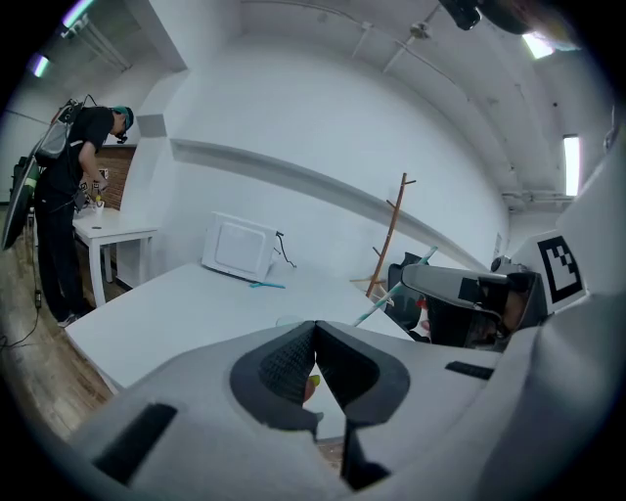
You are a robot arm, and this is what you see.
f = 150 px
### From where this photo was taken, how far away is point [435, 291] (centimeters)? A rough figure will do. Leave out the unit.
10

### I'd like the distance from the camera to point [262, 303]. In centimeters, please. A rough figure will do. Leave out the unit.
49

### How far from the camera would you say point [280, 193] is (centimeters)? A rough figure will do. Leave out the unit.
113

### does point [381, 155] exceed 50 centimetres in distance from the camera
yes

